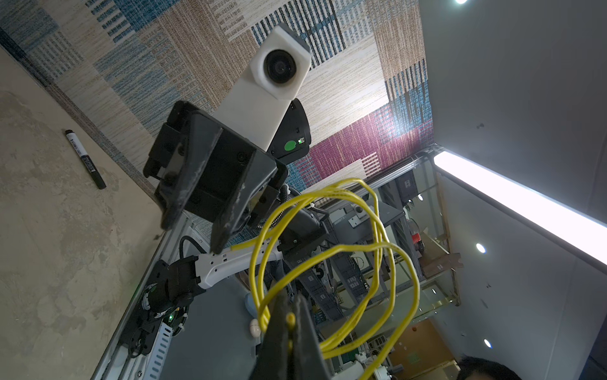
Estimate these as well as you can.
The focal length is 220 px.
Q: what is the distance from camera to the point at (411,34) minus the distance to the point at (48,293)
(Unit: cm) No need to be exact. Use a full sentence.
A: Behind the point at (48,293), at a greater camera distance, sits the point at (411,34), by 29 cm.
Q: Could you estimate how far the point at (41,258) is from the camera, in cm? No need to be exact. Use a full sentence.
A: The camera depth at the point at (41,258) is 35 cm.
Q: From the camera, how far is the point at (175,132), in cm? No need to be exact. Use a full sentence.
A: The range from the camera to the point at (175,132) is 16 cm.
Q: So how far away from us is the point at (230,354) in this picture, in cm? No need to be exact. Use a full sentence.
A: The camera is separated from the point at (230,354) by 67 cm.
Q: please estimate depth for the point at (231,140)
(Unit: cm) No need to be exact. Use a full sentence.
A: The distance between the lens and the point at (231,140) is 16 cm.
Q: Could you estimate how far the point at (40,190) is from the camera, in cm? No need to be exact. Use a full sentence.
A: The photo places the point at (40,190) at a depth of 39 cm.
